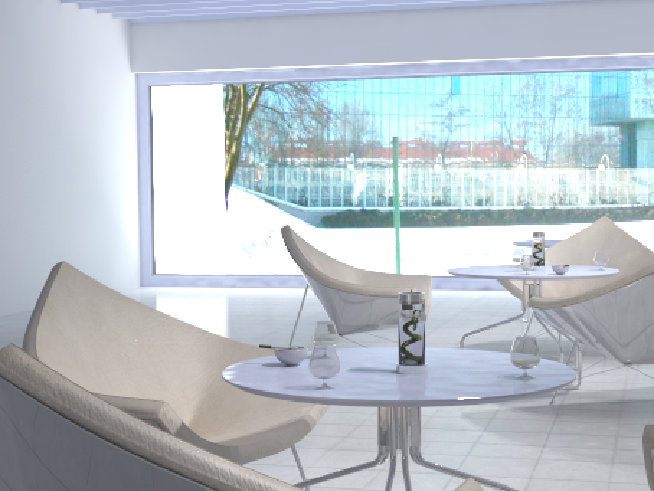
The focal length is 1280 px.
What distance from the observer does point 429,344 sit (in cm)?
760

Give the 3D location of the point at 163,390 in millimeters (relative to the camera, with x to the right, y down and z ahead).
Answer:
(-475, 422, 3686)

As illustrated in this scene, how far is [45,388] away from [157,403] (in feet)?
4.10

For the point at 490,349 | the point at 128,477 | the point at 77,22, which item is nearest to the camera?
the point at 128,477

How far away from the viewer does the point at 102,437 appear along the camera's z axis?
1.74 meters

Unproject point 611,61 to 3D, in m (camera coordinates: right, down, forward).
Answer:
(2.40, -1.55, 10.90)

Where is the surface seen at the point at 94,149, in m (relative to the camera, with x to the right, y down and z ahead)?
(-2.02, -0.84, 11.06)

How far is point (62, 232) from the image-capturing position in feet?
34.3

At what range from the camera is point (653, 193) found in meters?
12.5

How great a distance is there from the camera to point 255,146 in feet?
44.0

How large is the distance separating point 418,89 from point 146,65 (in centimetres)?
285

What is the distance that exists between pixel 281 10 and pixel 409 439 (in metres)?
8.81

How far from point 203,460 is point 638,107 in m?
11.3

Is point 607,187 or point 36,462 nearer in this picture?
point 36,462

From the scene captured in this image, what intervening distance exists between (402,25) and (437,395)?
8.82m

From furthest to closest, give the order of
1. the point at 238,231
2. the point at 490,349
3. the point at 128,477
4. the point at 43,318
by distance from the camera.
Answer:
1. the point at 238,231
2. the point at 490,349
3. the point at 43,318
4. the point at 128,477

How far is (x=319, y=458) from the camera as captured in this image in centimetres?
450

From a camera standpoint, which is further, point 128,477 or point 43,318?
point 43,318

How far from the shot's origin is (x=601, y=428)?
502 cm

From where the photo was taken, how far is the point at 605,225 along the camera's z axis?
7394 mm

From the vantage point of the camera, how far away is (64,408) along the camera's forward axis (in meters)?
1.73

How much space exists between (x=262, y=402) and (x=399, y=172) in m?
9.53
